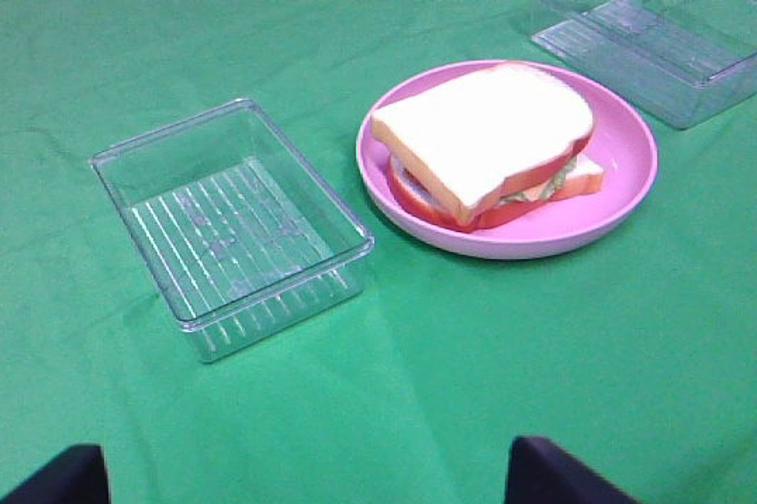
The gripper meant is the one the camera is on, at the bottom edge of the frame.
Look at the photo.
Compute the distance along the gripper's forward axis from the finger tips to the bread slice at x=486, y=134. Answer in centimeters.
approx. 39.5 centimeters
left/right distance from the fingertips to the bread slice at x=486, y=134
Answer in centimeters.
13.3 centimeters to the right
